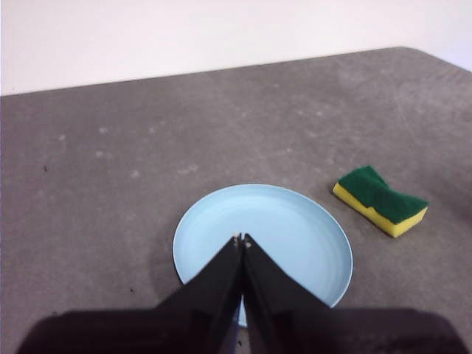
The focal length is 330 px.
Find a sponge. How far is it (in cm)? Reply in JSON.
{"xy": [395, 212], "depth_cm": 42.3}
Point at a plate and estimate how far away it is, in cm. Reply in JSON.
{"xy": [292, 228], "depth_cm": 42.5}
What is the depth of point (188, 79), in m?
0.773
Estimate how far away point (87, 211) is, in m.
0.436
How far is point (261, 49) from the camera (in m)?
0.848
